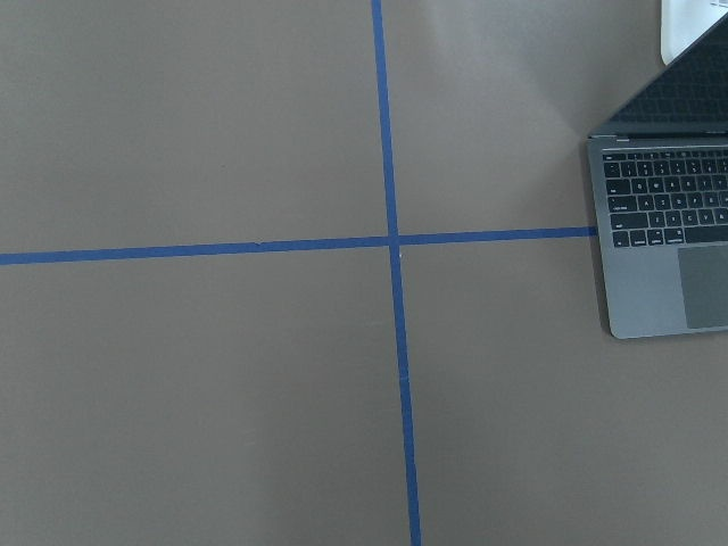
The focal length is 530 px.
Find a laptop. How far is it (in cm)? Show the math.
Position in the image: (658, 154)
Edge pixels: (657, 77), (657, 334)
Size in the image = 334 - 77 = 257 px
Real size ≈ 25.4 cm
Distance = focal length · real size / size in the image = 530 · 25.4 / 257 = 52.4 cm
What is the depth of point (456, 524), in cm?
50.8
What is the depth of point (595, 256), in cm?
55.3
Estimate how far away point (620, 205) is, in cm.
55.6
